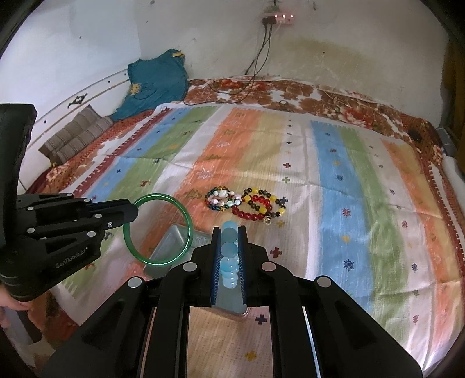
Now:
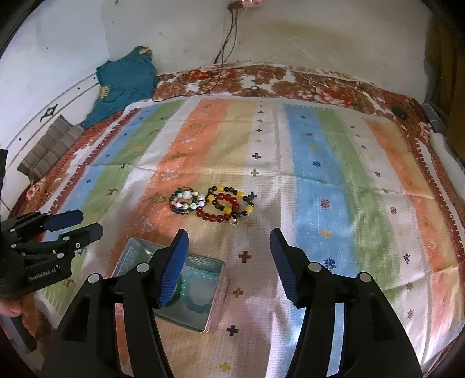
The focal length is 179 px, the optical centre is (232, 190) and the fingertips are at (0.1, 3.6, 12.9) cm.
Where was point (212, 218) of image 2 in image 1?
[247, 216]
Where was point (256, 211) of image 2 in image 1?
[287, 213]
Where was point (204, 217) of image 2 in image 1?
[240, 214]
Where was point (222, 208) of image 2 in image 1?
[258, 208]
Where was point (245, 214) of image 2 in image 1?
[278, 215]
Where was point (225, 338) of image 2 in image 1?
[253, 327]
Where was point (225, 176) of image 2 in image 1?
[259, 180]
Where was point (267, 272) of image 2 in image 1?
[295, 267]
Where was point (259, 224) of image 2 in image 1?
[290, 225]
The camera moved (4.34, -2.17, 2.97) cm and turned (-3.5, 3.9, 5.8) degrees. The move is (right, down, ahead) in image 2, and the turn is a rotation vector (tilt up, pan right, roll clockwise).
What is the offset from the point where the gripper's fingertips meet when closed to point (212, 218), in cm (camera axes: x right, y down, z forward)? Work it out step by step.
Match in image 1: (247, 216)
Lens distortion: small
Corrected for the turn = (247, 216) rotated by (3.5, -3.9, -5.8) degrees = (237, 204)
Shift in x = 237 - 212 = 25 px
Pixels from centre = 237 - 232 = 5 px
Depth = (focal length * move right - pixels from centre * move ahead) / shift = (179 * 4.34 - 5 * 2.97) / 25 = (776.86 - 14.85) / 25 = 762.01 / 25 = 30.5 cm
Right of the camera = (x - centre x) * depth / focal length = (212 - 232) * 30.5 / 179 = -3.4 cm
Down from the camera = (y - centre y) * depth / focal length = (218 - 190) * 30.5 / 179 = 4.8 cm
From the fingertips = (right, down, depth) - fingertips = (-3.4, 4.8, 30.5) - (0.1, 3.6, 12.9) = (-3.5, 1.2, 17.6) cm
Is that point where the fingertips would close? no
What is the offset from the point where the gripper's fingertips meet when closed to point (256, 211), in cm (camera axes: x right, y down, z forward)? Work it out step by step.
Match in image 1: (287, 213)
Lens distortion: too large to triangulate
Depth: about 30.9 cm
Right of the camera = (x - centre x) * depth / focal length = (256 - 232) * 30.9 / 179 = 4.1 cm
Down from the camera = (y - centre y) * depth / focal length = (211 - 190) * 30.9 / 179 = 3.6 cm
From the fingertips = (right, down, depth) - fingertips = (4.1, 3.6, 30.9) - (0.1, 3.6, 12.9) = (4.0, 0.0, 18.0) cm
Is that point where the fingertips would close? no
